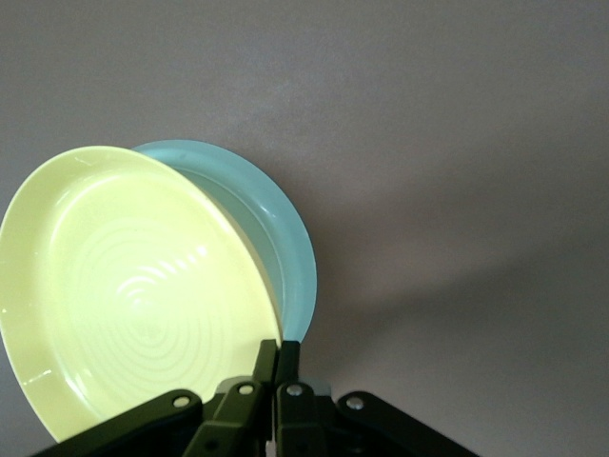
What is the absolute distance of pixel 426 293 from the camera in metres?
0.23

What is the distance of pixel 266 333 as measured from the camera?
0.17m

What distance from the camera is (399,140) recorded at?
0.707ft

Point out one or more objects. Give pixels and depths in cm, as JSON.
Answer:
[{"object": "green plate", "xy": [285, 238], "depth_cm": 22.4}, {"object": "yellow plate", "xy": [133, 295], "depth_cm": 18.7}]

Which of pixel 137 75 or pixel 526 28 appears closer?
pixel 526 28

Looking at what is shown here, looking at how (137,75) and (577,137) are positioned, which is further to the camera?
(137,75)

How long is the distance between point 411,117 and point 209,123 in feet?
0.41

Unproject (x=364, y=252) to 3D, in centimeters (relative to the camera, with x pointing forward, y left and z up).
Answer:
(23.1, -3.6, -1.4)

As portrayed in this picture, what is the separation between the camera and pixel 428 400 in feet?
0.79

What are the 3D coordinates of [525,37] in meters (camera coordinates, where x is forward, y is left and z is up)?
(0.193, -0.116, 0.102)

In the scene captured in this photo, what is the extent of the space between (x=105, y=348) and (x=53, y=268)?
0.05m

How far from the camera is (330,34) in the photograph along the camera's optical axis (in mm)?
212

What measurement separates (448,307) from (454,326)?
0.043 ft

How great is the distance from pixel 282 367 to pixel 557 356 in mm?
183

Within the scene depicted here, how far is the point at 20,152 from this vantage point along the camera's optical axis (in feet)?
0.88

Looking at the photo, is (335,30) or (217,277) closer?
(217,277)

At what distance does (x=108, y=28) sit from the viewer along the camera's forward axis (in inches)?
9.36

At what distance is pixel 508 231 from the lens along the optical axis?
0.21m
